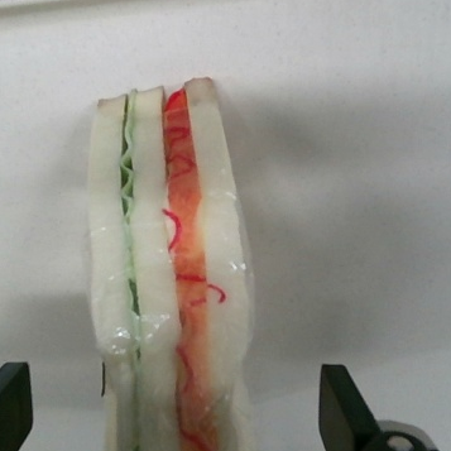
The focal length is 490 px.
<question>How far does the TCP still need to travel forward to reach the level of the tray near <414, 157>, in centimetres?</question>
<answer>6 centimetres.</answer>
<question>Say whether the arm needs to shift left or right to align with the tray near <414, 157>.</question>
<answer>Right.</answer>
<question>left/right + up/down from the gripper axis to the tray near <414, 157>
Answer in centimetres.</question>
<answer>Right 10 centimetres; up 7 centimetres.</answer>
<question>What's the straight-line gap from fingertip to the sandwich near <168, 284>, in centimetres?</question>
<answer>4 centimetres.</answer>
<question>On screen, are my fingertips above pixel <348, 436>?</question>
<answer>Yes.</answer>
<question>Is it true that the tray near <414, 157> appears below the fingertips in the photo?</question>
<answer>No.</answer>
